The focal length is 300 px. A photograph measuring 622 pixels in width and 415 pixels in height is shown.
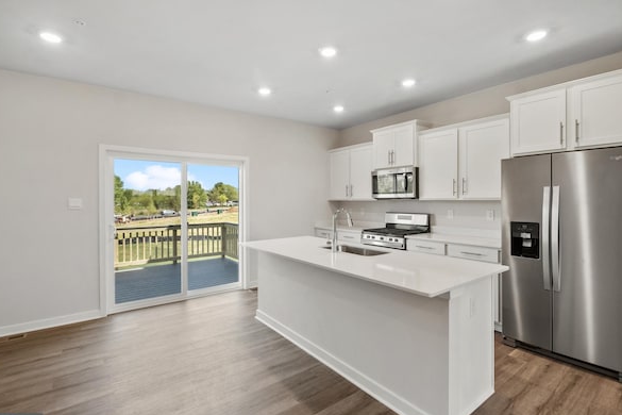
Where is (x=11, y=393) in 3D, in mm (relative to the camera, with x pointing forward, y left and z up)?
(2190, 2179, -1349)

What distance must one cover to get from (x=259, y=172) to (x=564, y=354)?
4.18 meters

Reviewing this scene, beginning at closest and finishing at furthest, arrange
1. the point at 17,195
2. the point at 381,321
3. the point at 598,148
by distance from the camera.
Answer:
the point at 381,321
the point at 598,148
the point at 17,195

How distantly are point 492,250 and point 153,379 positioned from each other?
3.33 m

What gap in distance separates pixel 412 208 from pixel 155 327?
12.4 ft

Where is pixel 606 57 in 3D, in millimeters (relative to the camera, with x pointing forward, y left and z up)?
(2898, -2781, 1404)

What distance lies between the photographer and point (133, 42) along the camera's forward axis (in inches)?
103

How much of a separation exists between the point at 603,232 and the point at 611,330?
2.47ft

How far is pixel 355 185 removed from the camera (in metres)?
5.22

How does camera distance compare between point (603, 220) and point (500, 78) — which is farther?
point (500, 78)

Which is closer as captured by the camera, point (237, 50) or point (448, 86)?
point (237, 50)

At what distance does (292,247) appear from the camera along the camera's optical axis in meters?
3.06

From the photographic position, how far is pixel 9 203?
3.15 meters

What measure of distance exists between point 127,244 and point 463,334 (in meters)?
3.95

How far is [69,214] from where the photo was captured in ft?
11.4

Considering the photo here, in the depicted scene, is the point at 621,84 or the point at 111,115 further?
the point at 111,115

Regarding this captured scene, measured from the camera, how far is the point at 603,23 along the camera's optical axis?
236 cm

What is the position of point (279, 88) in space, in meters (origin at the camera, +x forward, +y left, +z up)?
(3.74, 0.39, 1.45)

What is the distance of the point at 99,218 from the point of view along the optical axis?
11.9 ft

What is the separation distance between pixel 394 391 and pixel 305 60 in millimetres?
2890

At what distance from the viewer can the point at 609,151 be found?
2353 millimetres

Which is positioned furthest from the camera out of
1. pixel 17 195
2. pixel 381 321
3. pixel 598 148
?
pixel 17 195

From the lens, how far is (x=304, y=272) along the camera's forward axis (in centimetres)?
287
